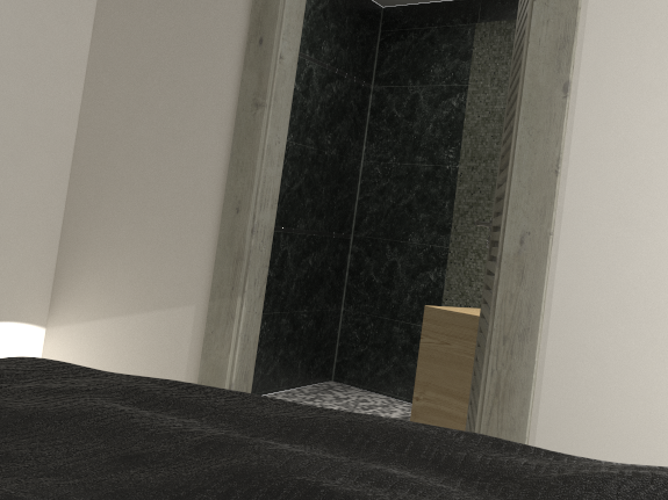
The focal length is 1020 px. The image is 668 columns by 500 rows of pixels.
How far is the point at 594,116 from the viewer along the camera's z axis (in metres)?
3.44

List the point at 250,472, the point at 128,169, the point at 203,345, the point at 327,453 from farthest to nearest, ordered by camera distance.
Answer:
the point at 128,169 > the point at 203,345 > the point at 327,453 > the point at 250,472

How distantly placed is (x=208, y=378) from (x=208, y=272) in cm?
43

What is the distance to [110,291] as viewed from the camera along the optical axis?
4716 mm

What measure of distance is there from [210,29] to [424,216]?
2.88m

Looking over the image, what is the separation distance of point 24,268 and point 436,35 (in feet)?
11.4

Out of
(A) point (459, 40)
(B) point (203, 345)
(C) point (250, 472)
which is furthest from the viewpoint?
(A) point (459, 40)

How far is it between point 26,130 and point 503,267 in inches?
87.6

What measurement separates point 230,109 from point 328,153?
2.76 meters

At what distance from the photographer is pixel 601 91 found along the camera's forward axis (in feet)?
11.3

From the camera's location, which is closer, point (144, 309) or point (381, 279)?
point (144, 309)

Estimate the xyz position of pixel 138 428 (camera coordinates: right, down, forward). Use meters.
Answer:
(-0.28, 0.26, 1.63)

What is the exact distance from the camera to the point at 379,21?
7573 mm

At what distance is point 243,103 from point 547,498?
3135 mm

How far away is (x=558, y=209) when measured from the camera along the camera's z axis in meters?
3.49

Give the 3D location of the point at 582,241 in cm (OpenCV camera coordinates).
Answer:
(85, -2, 345)

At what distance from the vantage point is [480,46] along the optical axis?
673 centimetres

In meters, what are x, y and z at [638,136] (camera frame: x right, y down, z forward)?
(1.04, -0.39, 3.37)

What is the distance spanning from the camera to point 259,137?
4.27 m

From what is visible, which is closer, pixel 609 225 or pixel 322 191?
pixel 609 225

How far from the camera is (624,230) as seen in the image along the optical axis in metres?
3.39

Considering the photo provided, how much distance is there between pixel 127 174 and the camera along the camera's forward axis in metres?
4.71

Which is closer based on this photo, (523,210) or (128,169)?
(523,210)
